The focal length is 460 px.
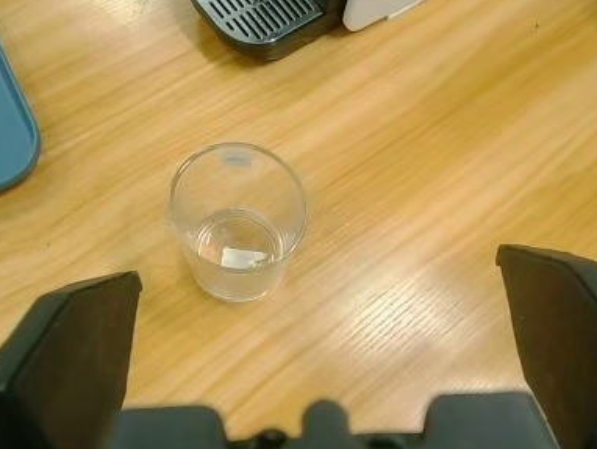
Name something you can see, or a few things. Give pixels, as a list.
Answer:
- glass (238,221)

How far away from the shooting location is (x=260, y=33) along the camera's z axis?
0.36 meters

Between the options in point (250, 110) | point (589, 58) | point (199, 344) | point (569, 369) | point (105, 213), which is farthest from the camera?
point (589, 58)

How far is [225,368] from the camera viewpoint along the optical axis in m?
0.29

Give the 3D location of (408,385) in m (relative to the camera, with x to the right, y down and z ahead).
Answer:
(0.076, 0.109, 0.303)

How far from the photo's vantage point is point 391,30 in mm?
414

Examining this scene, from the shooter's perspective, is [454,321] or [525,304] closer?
[525,304]

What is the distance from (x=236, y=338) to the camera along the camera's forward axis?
29.8cm

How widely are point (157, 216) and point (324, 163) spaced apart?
0.13m

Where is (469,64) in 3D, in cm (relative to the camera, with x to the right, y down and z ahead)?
(14.4, -13.1, 41.4)

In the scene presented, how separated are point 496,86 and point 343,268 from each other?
0.21 m

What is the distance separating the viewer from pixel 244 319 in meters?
0.30

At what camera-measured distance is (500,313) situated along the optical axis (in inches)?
13.14

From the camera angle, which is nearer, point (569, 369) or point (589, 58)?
point (569, 369)

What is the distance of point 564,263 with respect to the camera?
91mm

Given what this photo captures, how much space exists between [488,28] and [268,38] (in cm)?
20.4

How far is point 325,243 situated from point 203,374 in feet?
0.41

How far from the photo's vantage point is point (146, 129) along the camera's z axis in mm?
346
